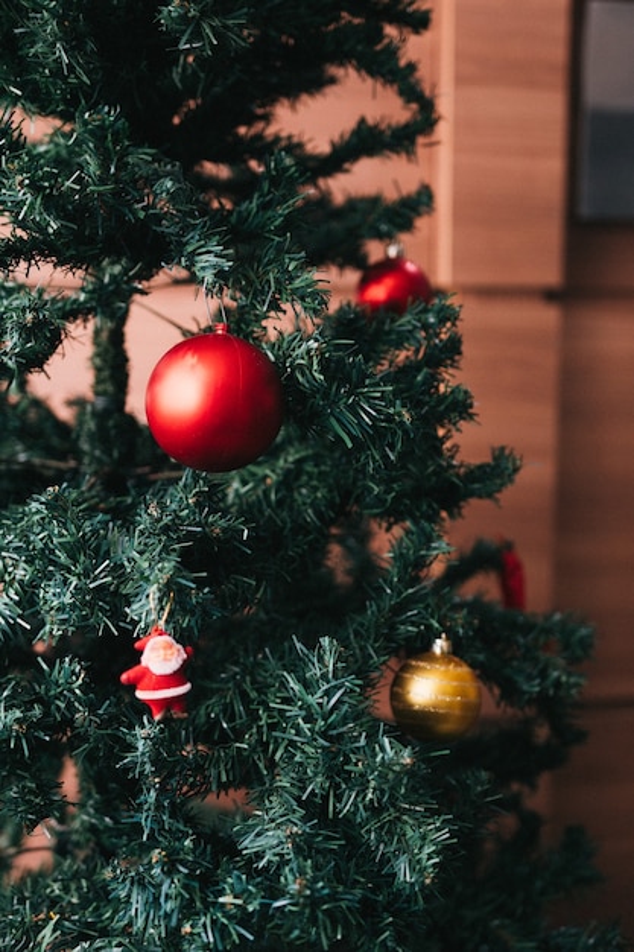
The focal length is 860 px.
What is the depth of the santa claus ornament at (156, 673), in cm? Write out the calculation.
Edges: (157, 626), (156, 720)
Actual span ≈ 5.6 cm
Apparent span = √((157 - 156)² + (720 - 626)²) = 94 px
Depth = focal length × actual span / apparent span = 860 × 5.6 / 94 = 51.2 cm
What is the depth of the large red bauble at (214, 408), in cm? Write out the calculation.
Edges: (216, 325), (216, 473)
Actual span ≈ 8.6 cm
Apparent span = 473 - 325 = 148 px
Depth = focal length × actual span / apparent span = 860 × 8.6 / 148 = 50.0 cm
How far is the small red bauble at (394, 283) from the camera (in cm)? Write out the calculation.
Edges: (357, 288), (432, 288)
Actual span ≈ 6.7 cm
Apparent span = 432 - 357 = 75 px
Depth = focal length × actual span / apparent span = 860 × 6.7 / 75 = 76.8 cm
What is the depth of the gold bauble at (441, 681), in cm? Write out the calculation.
Edges: (405, 661), (465, 735)
Actual span ≈ 6.9 cm
Apparent span = √((465 - 405)² + (735 - 661)²) = 95 px
Depth = focal length × actual span / apparent span = 860 × 6.9 / 95 = 62.5 cm
